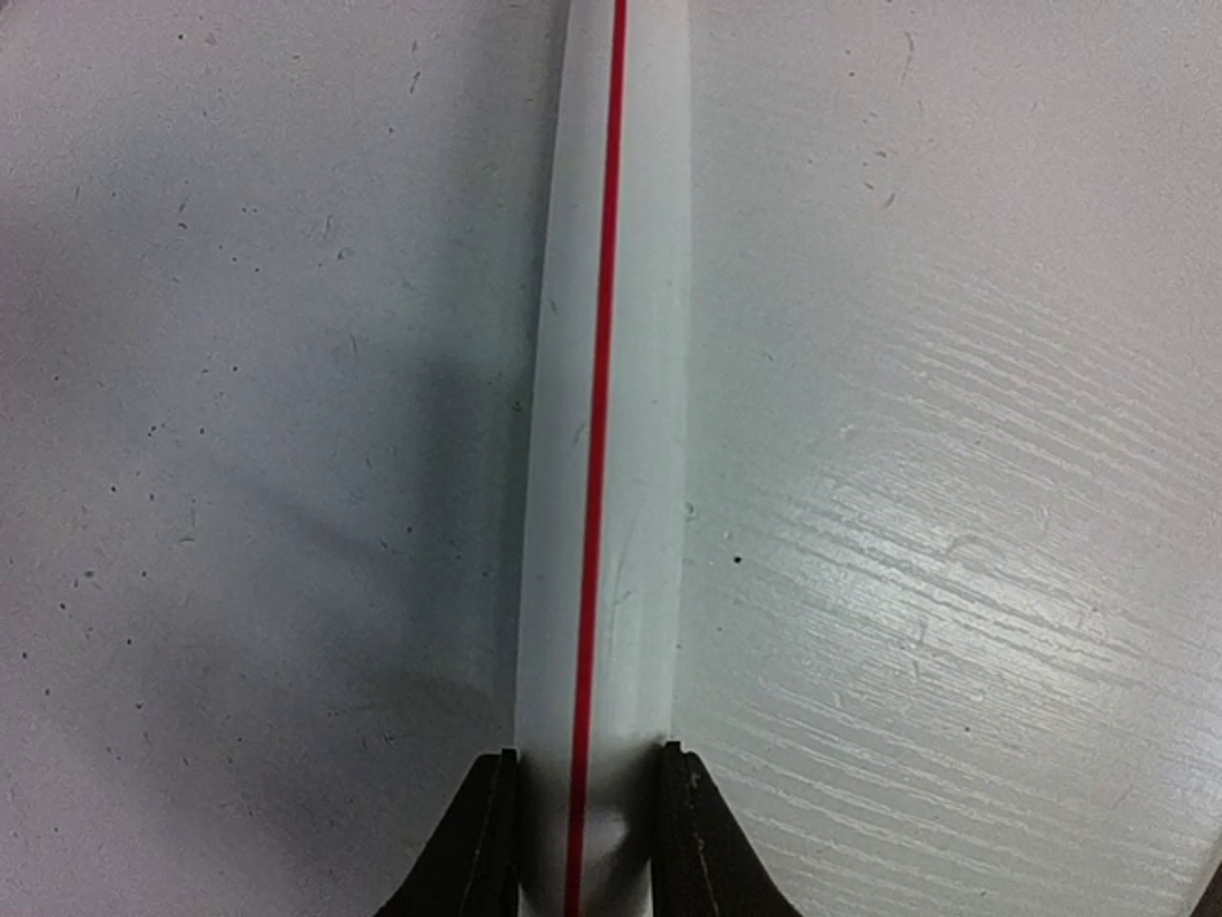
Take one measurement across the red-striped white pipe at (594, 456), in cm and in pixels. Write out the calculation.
Actual size ≈ 2.6 cm
Endpoints: (531, 453), (682, 461)
Size in pixels = √((682 − 531)² + (461 − 453)²) = 151 px
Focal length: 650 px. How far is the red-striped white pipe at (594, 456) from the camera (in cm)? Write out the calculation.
Depth = focal length × actual size / size in pixels = 650 × 2.6 / 151 = 11.2 cm
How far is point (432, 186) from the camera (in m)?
0.131
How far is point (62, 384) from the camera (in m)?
0.145
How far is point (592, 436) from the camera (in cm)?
10.5
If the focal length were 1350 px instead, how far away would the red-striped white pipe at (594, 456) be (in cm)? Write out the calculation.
Depth = focal length × actual size / size in pixels = 1350 × 2.6 / 151 = 23.2 cm
